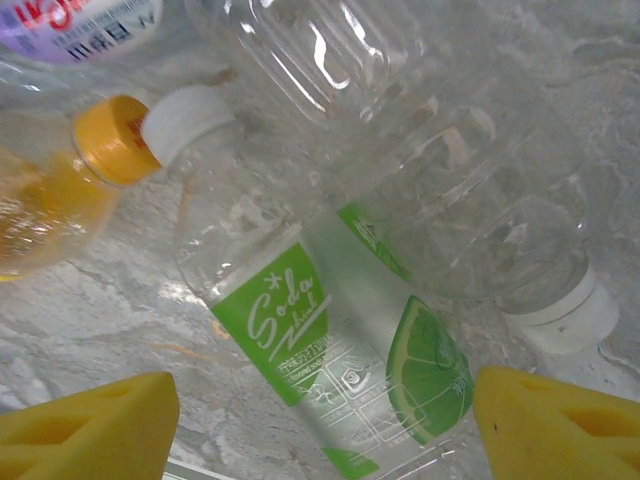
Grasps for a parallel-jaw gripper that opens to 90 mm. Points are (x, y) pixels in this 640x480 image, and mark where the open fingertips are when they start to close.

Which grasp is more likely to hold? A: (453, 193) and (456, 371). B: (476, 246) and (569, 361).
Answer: B

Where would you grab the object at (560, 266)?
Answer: [[478, 342], [614, 228]]

